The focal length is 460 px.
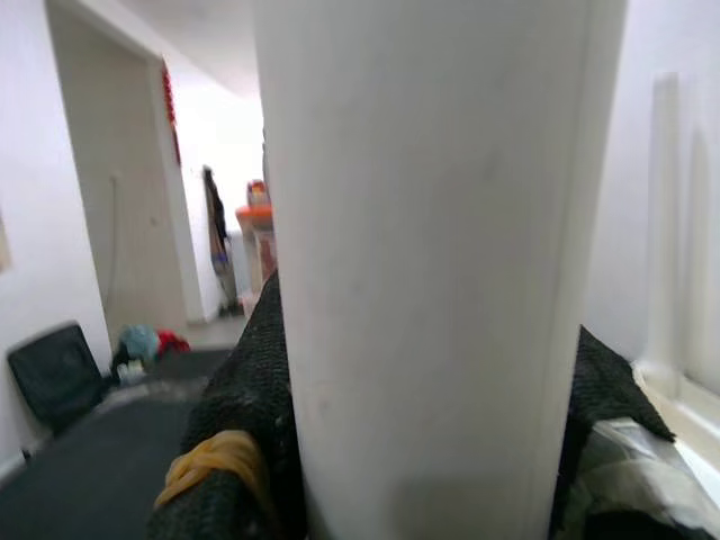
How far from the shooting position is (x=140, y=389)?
753 mm

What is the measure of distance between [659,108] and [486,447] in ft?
2.302

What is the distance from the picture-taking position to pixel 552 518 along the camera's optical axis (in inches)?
2.59

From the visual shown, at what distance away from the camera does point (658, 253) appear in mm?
613

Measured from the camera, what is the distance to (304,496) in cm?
6.3

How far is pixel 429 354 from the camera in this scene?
0.061 meters

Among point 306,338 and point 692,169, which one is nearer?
point 306,338

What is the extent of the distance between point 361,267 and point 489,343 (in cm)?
2.0

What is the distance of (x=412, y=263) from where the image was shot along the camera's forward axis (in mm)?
58

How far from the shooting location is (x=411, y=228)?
2.25 inches

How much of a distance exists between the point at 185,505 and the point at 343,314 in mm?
34

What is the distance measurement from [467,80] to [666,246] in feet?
2.153

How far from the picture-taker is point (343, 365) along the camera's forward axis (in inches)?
2.42

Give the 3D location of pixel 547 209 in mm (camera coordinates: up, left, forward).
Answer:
(7, -23, 57)

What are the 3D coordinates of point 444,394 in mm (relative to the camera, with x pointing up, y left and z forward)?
(-18, -11, 61)

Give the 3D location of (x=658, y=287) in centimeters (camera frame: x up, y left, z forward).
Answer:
(-2.9, -39.0, 59.9)

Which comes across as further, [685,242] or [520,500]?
[685,242]

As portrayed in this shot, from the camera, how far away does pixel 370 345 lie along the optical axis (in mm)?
62

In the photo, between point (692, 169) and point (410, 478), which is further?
point (692, 169)
